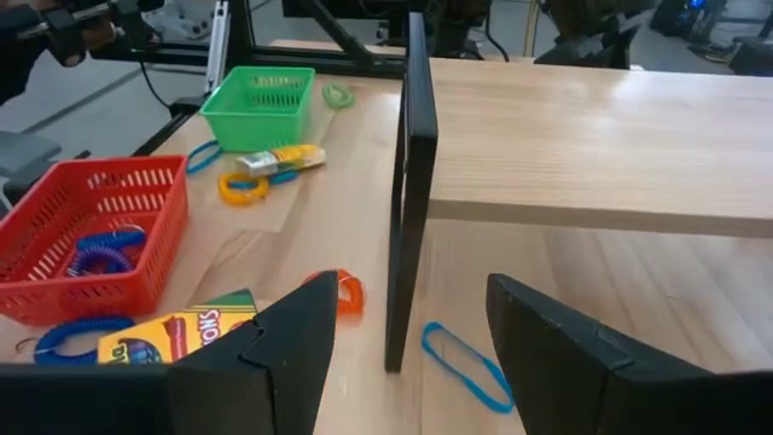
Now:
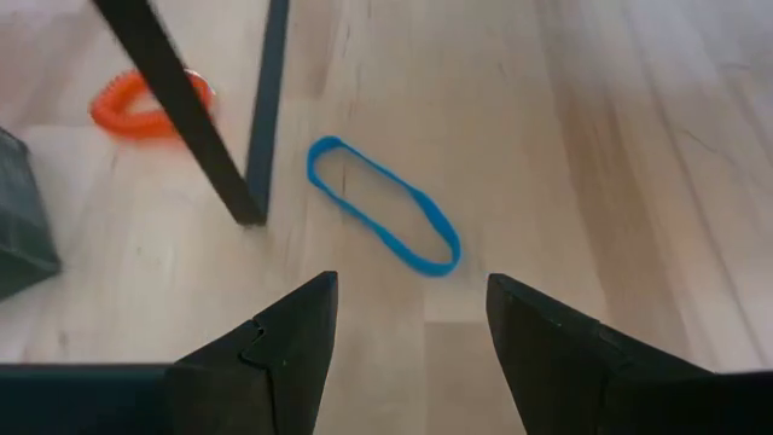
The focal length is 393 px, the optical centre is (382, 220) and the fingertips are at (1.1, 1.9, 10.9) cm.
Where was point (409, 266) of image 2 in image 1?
[485, 405]
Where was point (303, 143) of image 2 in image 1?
[417, 324]
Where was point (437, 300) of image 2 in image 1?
[504, 427]
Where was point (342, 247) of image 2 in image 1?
[445, 391]
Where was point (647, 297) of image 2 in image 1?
out of view
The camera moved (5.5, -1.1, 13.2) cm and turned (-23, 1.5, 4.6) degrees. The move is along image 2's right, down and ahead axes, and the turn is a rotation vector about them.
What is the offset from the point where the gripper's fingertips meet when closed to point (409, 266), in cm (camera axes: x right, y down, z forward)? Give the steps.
Same point in image 1: (485, 405)
Lens distortion: small
Without the rotation = (485, 405) rotated by (23, -1.5, -4.6) degrees = (472, 227)
Shift in x = 472 − 409 = 63 px
Pixels from centre = 472 − 382 = 90 px
Depth = (focal length × move right − pixels from centre × move ahead) ÷ shift = (393 × 5.5 − 90 × 13.2) ÷ 63 = (2161.5 − 1188) ÷ 63 = 973.5 ÷ 63 = 15.5 cm
Right of the camera = (x − centre x) × depth ÷ focal length = (409 − 382) × 15.5 ÷ 393 = 1.1 cm
Down from the camera = (y − centre y) × depth ÷ focal length = (266 − 220) × 15.5 ÷ 393 = 1.8 cm
From the fingertips = (right, down, depth) − fingertips = (1.1, 1.8, 15.5) − (1.1, 1.9, 10.9) = (0.0, -0.1, 4.6) cm
If I closed now, would that point be between the fingertips? no
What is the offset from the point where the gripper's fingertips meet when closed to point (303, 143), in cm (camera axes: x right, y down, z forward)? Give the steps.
Same point in image 1: (417, 324)
Lens distortion: small
Without the rotation = (417, 324) rotated by (23, -1.5, -4.6) degrees = (408, 161)
Shift in x = 408 − 303 = 105 px
Pixels from centre = 408 − 382 = 26 px
Depth = (focal length × move right − pixels from centre × move ahead) ÷ shift = (393 × 5.5 − 26 × 13.2) ÷ 105 = (2161.5 − 343.2) ÷ 105 = 1818.3 ÷ 105 = 17.3 cm
Right of the camera = (x − centre x) × depth ÷ focal length = (303 − 382) × 17.3 ÷ 393 = -3.5 cm
Down from the camera = (y − centre y) × depth ÷ focal length = (143 − 220) × 17.3 ÷ 393 = -3.4 cm
From the fingertips = (right, down, depth) − fingertips = (-3.5, -3.4, 17.3) − (1.1, 1.9, 10.9) = (-4.6, -5.3, 6.4) cm
If I closed now, would that point be between the fingertips? no
